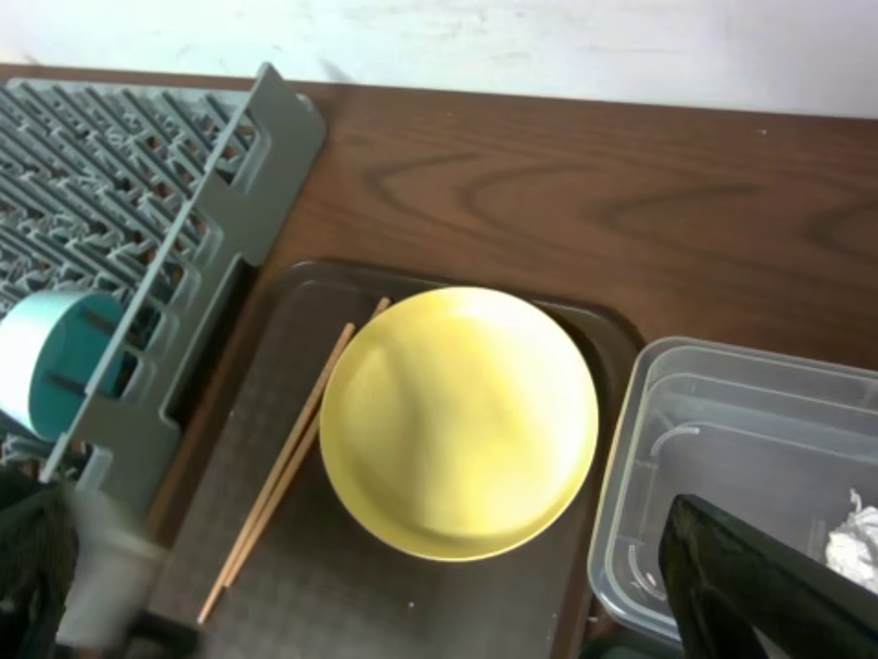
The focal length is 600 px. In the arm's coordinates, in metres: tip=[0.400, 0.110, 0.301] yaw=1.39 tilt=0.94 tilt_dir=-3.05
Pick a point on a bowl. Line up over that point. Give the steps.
Bowl: pixel (461, 396)
Spot straight below the gripper: (542, 602)
Gap right in the image ≈ -0.038 m
Gap up in the image ≈ 0.131 m
Image right, in the arm's axes = (cos(yaw), sin(yaw)) = (cos(1.39), sin(1.39)) = (0.180, 0.984)
Image up, in the arm's axes = (-sin(yaw), cos(yaw)) = (-0.984, 0.180)
Move = gap right × image right + gap up × image up = -0.038 × (0.180, 0.984) + 0.131 × (-0.984, 0.180) = (-0.136, -0.014) m
Goal = tip + move = (0.400, 0.110) + (-0.136, -0.014) = (0.264, 0.096) m
Length of the move = √((-0.136)² + (-0.014)²) = 0.137 m
Lined up already (within 0.02 m)? 0.137 ≥ 0.02, so no
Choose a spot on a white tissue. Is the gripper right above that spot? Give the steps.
White tissue: pixel (867, 550)
Spot straight below the gripper: (542, 602)
Gap right in the image ≈ 0.162 m
Gap up in the image ≈ 0.021 m
Image right, in the arm's axes = (cos(yaw), sin(yaw)) = (cos(1.39), sin(1.39)) = (0.180, 0.984)
Image up, in the arm's axes = (-sin(yaw), cos(yaw)) = (-0.984, 0.180)
Move = gap right × image right + gap up × image up = 0.162 × (0.180, 0.984) + 0.021 × (-0.984, 0.180) = (0.008, 0.163) m
Goal = tip + move = (0.400, 0.110) + (0.008, 0.163) = (0.408, 0.273) m
Length of the move = √(0.008² + 0.163²) = 0.163 m
Lined up (within 0.02 m)? 0.163 ≥ 0.02, so no
